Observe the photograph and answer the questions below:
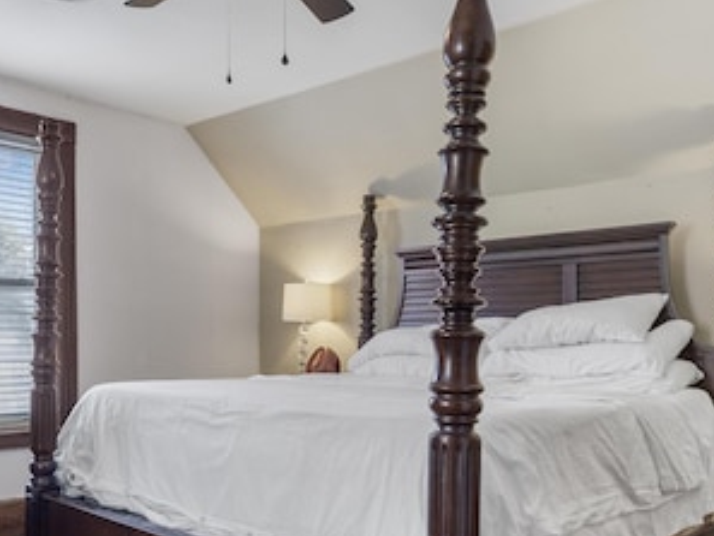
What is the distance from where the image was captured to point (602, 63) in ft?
11.6

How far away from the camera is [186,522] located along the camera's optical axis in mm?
2360

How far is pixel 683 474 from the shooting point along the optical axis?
274cm

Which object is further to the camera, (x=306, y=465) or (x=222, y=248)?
(x=222, y=248)

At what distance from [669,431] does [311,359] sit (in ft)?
7.99

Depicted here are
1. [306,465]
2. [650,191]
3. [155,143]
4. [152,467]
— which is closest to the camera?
[306,465]

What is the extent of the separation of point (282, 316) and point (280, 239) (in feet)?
1.97

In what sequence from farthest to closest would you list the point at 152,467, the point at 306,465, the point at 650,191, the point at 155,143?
the point at 155,143 > the point at 650,191 > the point at 152,467 > the point at 306,465

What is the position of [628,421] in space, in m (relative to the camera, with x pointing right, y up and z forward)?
(0.85, -0.50, 2.53)

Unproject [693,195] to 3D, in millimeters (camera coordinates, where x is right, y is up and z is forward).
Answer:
(1531, 321, 3771)

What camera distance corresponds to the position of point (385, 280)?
4841 mm

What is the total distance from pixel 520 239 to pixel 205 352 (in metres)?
2.19

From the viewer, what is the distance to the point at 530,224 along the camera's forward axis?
4283 mm

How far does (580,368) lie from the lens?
11.2ft

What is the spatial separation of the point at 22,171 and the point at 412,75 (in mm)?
2181

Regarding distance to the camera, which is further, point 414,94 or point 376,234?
point 376,234

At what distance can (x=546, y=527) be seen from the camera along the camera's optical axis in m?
1.93

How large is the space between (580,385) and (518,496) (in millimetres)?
1472

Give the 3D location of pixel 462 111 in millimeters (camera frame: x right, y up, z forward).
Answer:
(227, 349, 1770)

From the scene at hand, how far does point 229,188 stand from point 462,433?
3.91 meters

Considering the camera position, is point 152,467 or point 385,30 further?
point 385,30

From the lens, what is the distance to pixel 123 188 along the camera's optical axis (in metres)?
4.53

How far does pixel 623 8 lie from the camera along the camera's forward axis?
3278 mm
